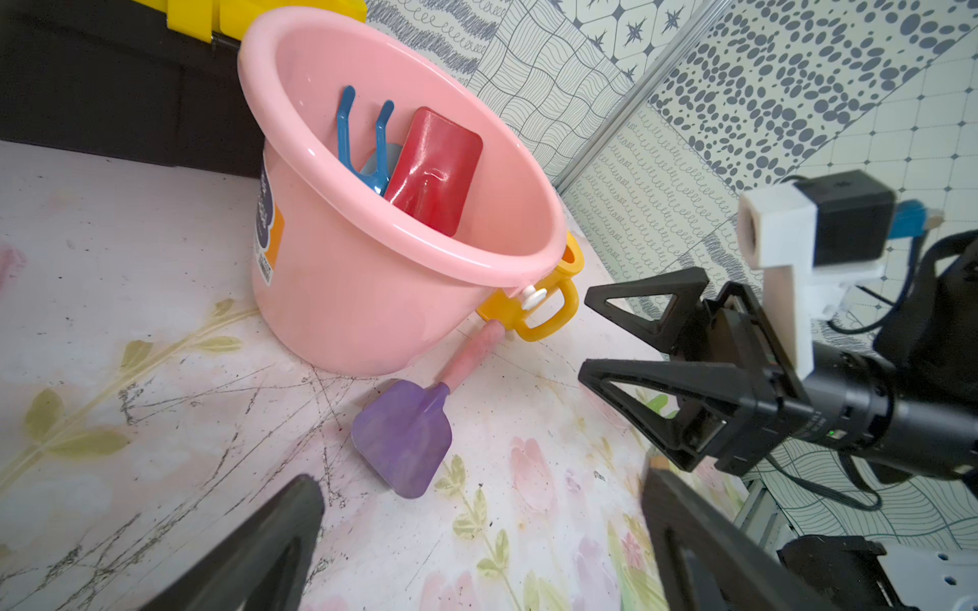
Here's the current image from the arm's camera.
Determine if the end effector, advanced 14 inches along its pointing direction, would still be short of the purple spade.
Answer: Nope
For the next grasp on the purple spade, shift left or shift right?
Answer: Left
